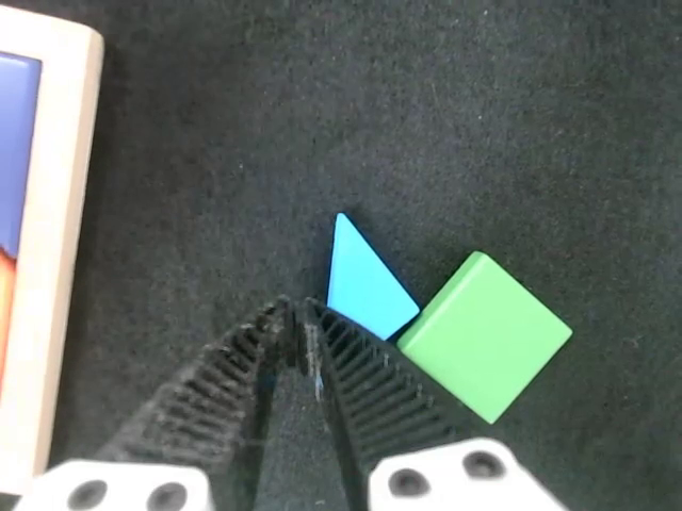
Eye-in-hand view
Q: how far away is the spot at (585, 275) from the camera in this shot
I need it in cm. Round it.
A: It's 14 centimetres away.
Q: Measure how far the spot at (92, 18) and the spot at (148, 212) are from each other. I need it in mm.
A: Roughly 52 millimetres.
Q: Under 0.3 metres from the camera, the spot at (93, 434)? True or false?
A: True.
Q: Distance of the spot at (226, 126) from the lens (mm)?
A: Estimated at 131 millimetres.
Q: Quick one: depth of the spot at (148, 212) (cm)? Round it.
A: Close to 13 centimetres.
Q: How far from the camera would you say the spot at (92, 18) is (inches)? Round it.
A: That's 5 inches.
